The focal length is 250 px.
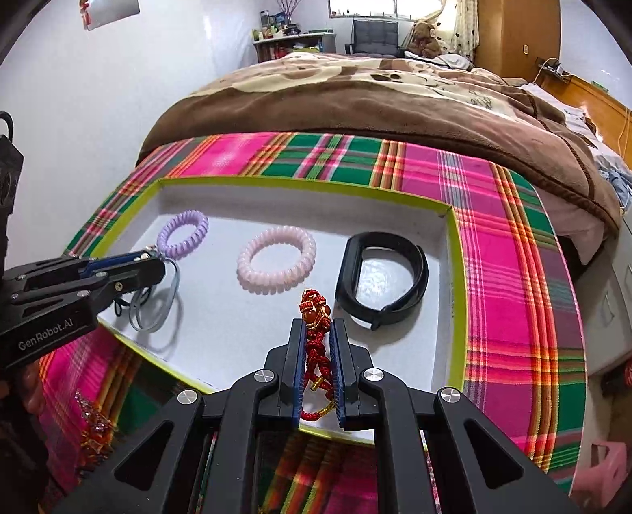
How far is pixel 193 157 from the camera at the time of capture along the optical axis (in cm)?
31.5

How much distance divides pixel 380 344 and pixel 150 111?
5.892ft

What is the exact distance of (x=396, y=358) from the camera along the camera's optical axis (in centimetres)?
12.6

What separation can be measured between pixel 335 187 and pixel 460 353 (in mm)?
137

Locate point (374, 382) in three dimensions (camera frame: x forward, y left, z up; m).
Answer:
(0.070, -0.018, -0.039)

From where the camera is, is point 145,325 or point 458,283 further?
point 145,325

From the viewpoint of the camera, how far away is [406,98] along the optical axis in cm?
59.3

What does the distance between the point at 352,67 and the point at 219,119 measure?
0.604 metres

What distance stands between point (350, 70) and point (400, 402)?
108.6 centimetres

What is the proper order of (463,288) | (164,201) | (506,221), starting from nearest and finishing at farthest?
(463,288) → (506,221) → (164,201)

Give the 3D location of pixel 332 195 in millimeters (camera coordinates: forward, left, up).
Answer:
(182, -12, 46)

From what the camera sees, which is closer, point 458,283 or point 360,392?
point 360,392

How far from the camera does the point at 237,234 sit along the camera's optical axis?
19.7 cm

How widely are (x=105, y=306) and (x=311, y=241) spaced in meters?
0.141

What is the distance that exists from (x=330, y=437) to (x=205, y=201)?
0.218 meters

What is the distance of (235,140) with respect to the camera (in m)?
0.328

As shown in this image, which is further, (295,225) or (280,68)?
(280,68)

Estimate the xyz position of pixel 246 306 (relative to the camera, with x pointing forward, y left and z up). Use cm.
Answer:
(15.4, 4.5, -3.2)

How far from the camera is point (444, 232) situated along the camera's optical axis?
15.8cm

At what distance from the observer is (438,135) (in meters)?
0.479

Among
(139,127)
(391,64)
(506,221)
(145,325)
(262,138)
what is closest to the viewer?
(145,325)

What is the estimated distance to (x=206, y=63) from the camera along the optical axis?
140.4cm

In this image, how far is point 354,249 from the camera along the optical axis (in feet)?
0.499
